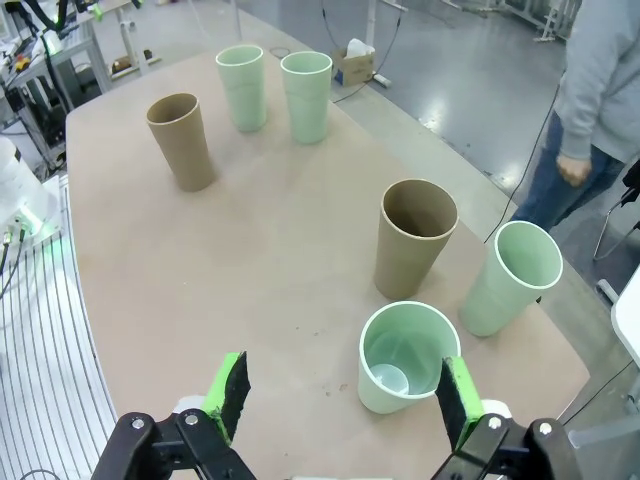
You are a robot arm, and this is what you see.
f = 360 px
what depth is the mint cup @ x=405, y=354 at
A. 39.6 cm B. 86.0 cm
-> A
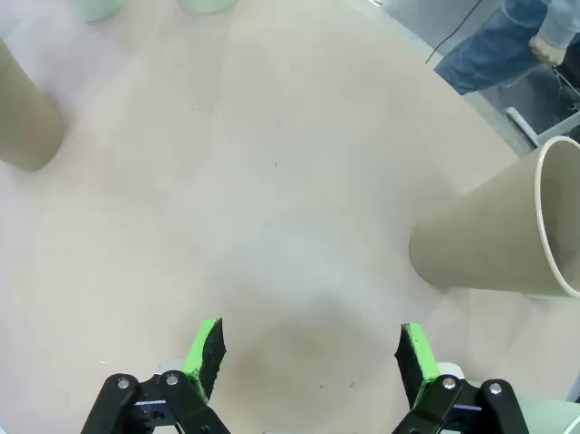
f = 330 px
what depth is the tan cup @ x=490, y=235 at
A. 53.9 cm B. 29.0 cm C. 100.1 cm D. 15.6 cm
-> D
